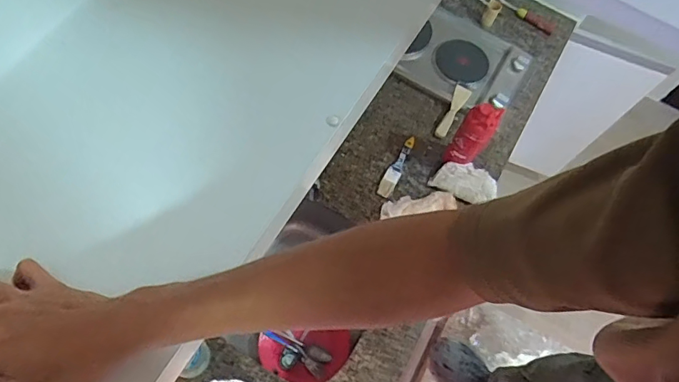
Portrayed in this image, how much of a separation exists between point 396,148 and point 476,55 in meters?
0.368

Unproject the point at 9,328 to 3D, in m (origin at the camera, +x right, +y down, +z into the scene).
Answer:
(-0.232, 0.097, 0.347)

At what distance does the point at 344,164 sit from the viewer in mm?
1248

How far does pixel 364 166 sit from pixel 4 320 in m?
0.966

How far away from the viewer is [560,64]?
1659mm

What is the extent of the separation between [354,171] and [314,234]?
9.77 inches

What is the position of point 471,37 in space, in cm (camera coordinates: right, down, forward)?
(37.6, -43.6, 139.9)

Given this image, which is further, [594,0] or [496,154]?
[496,154]

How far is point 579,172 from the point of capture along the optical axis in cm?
30.0

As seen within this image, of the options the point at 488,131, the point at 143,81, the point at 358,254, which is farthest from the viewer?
the point at 488,131

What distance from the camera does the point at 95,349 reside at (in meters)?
0.344

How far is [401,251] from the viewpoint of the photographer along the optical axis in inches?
12.96

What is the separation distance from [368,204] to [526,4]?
0.724 meters

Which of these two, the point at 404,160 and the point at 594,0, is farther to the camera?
the point at 404,160

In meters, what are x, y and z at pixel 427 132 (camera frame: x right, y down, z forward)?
(0.240, -0.159, 1.336)

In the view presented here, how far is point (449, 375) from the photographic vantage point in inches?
51.74

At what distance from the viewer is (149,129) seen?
0.604m

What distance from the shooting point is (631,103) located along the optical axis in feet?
5.674

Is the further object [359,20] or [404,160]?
[404,160]

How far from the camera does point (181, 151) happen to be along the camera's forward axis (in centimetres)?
62.6

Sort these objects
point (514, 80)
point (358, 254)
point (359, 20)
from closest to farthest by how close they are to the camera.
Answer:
point (358, 254)
point (359, 20)
point (514, 80)

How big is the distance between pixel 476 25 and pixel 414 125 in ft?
1.159

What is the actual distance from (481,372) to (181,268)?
93.9 cm
